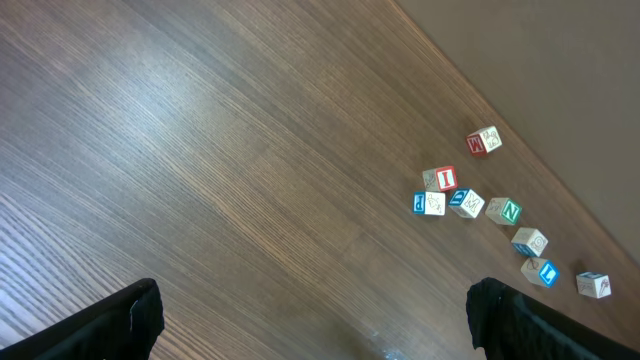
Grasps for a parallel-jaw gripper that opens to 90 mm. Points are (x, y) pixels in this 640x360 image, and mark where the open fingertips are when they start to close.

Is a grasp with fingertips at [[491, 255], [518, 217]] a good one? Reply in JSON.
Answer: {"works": false, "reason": "misses"}

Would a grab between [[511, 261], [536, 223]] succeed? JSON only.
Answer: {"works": true}

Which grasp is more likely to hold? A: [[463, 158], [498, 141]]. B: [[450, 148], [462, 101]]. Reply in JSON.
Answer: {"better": "A", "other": "misses"}

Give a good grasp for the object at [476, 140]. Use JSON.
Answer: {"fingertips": [[472, 165], [484, 120]]}

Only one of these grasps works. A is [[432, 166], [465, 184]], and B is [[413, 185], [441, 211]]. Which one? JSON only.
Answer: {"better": "B", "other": "finger_hits_object"}

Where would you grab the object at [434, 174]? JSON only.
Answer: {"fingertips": [[422, 221], [438, 161]]}

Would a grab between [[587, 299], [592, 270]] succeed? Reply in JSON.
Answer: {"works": true}

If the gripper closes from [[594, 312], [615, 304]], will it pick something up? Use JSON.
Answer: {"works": false, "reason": "misses"}

